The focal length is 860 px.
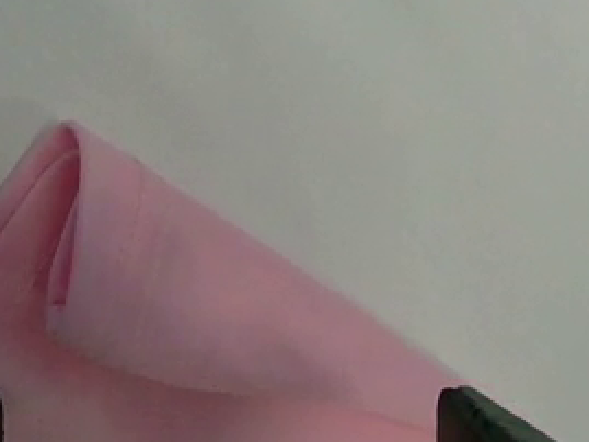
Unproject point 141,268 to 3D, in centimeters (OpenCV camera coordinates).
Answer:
(-3.0, 0.9, 16.8)

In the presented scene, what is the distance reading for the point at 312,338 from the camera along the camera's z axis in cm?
19.6

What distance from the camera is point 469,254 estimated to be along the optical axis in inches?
9.25

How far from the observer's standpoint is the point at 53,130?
6.23 inches

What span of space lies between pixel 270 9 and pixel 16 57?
0.193ft

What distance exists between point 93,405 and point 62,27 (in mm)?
71

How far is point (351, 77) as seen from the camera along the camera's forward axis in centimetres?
20.5

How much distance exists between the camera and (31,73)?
6.12 inches

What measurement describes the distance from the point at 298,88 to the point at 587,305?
132 millimetres

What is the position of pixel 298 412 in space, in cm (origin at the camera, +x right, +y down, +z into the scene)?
(0.1, 4.4, 19.6)

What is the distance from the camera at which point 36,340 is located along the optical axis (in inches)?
6.12

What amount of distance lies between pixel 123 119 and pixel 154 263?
0.094ft

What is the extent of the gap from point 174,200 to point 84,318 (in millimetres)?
31

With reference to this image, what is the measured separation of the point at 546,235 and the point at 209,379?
0.404 feet

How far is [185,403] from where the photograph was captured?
17.6 cm

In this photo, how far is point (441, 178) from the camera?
226 millimetres

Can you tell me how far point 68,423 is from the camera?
0.160 metres

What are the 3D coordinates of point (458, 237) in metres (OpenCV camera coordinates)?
(0.043, 0.005, 0.232)
